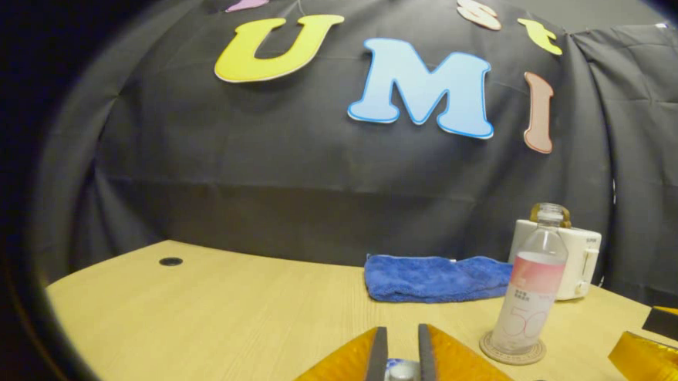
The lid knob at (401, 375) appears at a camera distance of 0.074 m.
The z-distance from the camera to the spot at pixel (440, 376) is 0.065 m.
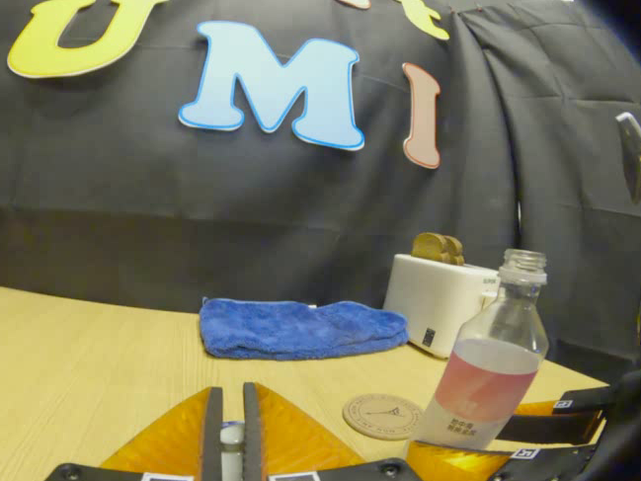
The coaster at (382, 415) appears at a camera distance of 0.279 m.
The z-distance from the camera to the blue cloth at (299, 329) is 0.472 m.
